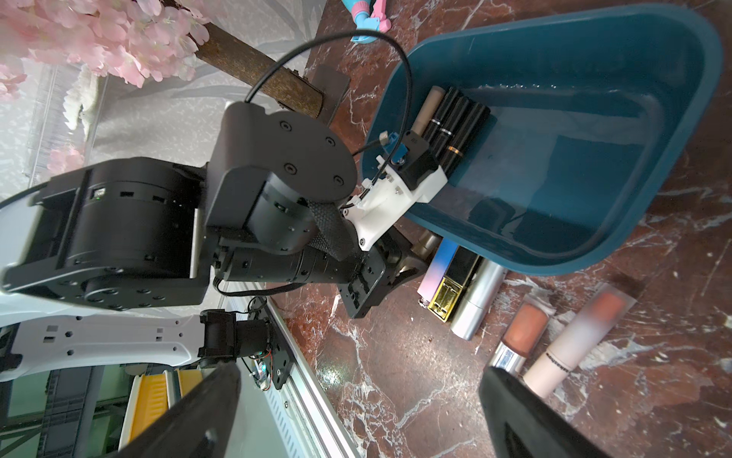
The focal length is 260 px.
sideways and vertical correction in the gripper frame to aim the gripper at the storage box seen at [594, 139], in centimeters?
It's 18.9 cm right and 5.7 cm up in the gripper's frame.
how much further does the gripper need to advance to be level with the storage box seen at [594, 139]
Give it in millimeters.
About 154 mm.
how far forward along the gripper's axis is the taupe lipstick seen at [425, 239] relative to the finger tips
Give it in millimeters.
Around 192 mm to go.
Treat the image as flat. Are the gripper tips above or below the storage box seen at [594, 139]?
The gripper tips appear below the storage box seen at [594, 139] in the image.
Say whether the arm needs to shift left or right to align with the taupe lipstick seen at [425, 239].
Right for the taupe lipstick seen at [425, 239].
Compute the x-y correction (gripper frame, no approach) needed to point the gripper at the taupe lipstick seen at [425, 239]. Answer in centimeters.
Move 7.5 cm right and 5.0 cm down.
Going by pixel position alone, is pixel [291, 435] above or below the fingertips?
Pixel [291, 435] appears below the fingertips in the camera image.
